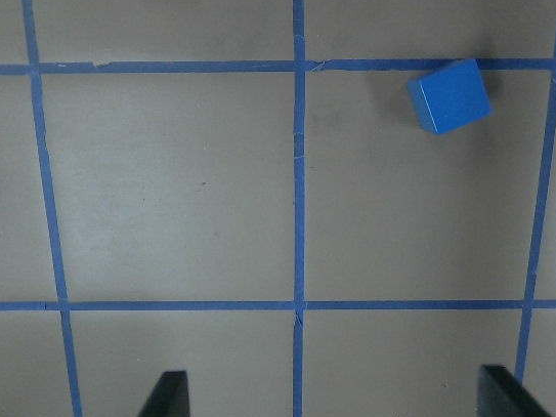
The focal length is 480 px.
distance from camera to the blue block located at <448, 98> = 39.4 centimeters
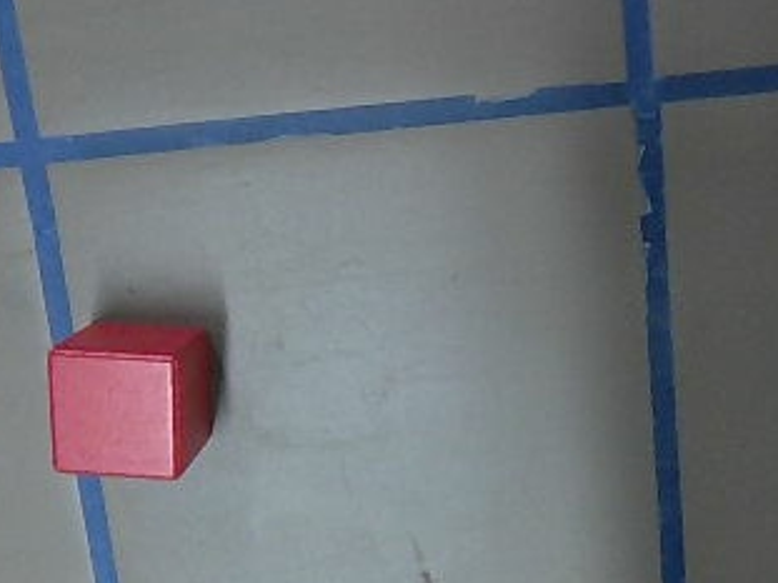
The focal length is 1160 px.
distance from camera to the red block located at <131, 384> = 42.6 centimeters
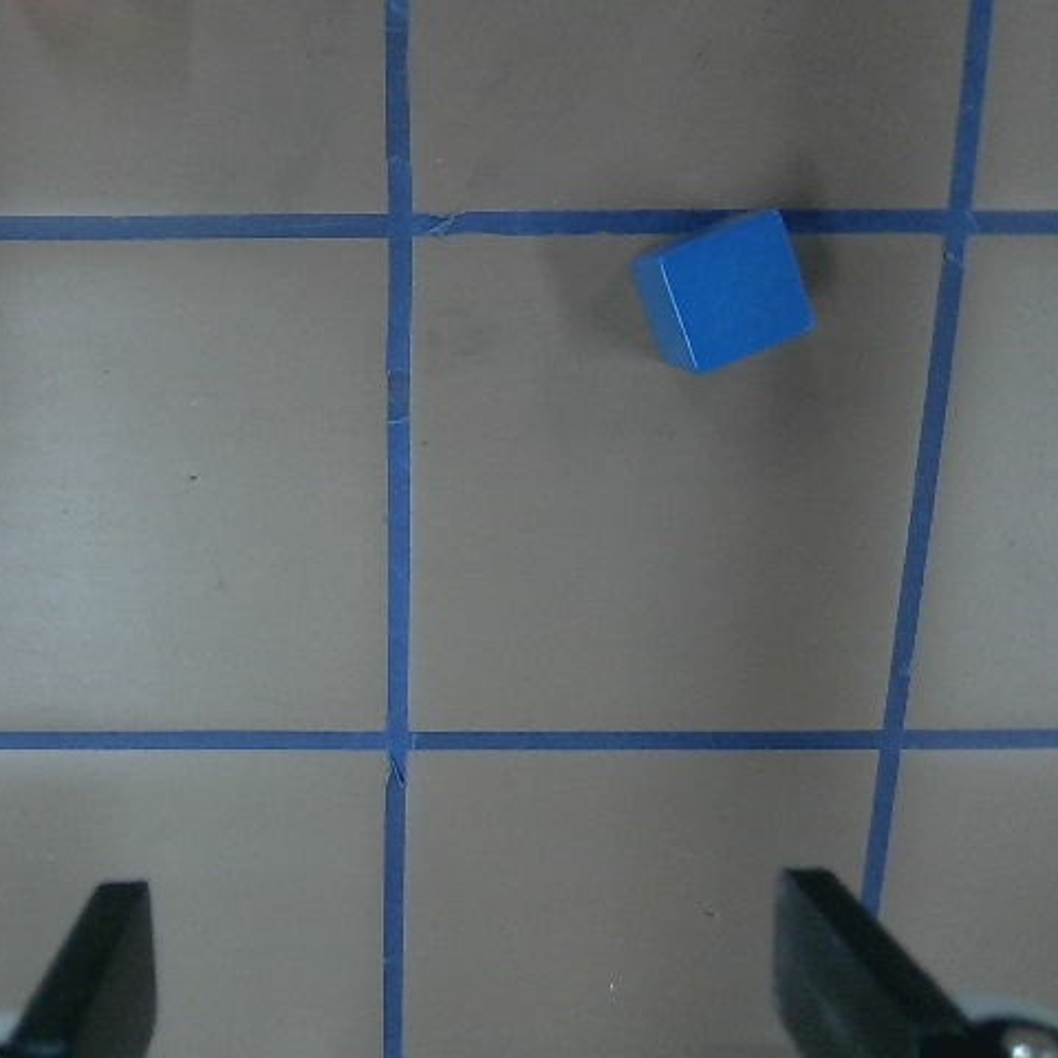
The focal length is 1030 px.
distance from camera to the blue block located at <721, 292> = 39.3 centimeters
